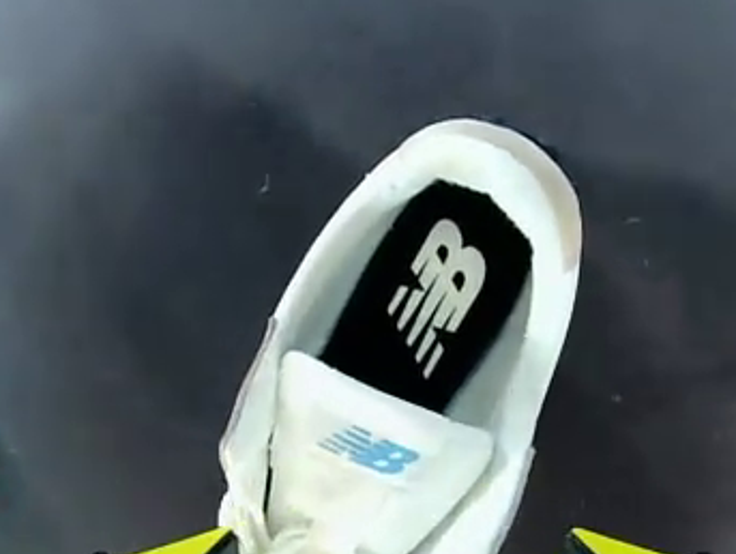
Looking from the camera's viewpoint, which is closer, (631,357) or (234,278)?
(631,357)

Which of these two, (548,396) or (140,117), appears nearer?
(548,396)

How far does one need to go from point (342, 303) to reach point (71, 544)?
31.5 cm

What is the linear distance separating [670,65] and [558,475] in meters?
0.248

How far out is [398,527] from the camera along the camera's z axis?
12.5cm

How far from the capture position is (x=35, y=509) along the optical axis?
0.872ft

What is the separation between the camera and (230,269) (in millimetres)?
239

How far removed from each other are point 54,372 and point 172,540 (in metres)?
0.143

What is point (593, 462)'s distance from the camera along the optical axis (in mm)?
204

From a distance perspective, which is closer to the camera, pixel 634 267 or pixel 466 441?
pixel 466 441

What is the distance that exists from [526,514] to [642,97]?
0.792 feet

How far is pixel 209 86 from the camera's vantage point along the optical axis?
246 mm

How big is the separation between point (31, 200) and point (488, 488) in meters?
0.349

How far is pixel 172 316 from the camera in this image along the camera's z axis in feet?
0.800

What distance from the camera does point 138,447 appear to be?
0.809 ft

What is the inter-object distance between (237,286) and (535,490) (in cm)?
19.3

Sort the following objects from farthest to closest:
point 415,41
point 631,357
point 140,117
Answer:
point 140,117
point 415,41
point 631,357

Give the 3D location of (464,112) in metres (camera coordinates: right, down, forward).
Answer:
(0.048, -0.086, 0.221)

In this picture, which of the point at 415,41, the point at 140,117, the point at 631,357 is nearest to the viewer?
the point at 631,357

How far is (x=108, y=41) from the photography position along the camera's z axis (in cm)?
26.3

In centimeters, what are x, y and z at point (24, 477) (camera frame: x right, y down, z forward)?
(-28.9, 14.4, 26.7)

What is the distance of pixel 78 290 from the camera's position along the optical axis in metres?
0.257

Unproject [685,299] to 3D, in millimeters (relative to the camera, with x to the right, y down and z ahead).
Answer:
(168, 4, 200)
